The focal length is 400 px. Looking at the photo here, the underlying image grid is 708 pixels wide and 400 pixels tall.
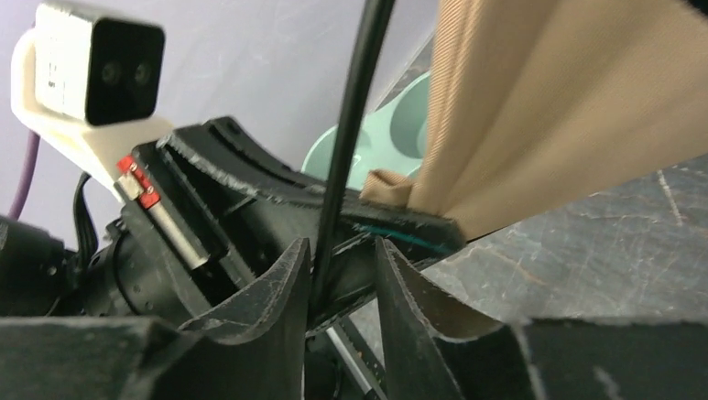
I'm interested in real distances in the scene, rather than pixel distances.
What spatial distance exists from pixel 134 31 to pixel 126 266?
98 millimetres

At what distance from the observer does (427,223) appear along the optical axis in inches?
6.19

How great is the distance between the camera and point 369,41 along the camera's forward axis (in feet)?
0.28

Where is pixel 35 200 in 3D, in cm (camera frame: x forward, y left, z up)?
(50.3, 41.5, -0.1)

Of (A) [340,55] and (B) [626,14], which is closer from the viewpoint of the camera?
(B) [626,14]

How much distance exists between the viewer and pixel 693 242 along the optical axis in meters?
0.32

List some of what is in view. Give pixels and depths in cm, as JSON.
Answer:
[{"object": "black pole", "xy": [355, 118], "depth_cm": 9.7}]

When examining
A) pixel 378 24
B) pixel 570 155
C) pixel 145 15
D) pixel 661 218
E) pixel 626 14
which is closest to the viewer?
pixel 378 24

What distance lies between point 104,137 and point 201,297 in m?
0.07

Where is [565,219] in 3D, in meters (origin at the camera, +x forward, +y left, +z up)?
(0.383, -0.205, -0.019)

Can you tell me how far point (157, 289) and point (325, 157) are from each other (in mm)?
436

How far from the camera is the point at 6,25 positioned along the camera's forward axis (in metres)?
0.41

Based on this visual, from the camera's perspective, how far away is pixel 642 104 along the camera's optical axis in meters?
0.12

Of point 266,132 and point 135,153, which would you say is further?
point 266,132

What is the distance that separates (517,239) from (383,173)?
0.29 metres

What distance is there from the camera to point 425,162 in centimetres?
14.7

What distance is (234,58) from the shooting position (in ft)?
1.76

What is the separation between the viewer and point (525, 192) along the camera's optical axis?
15.2cm
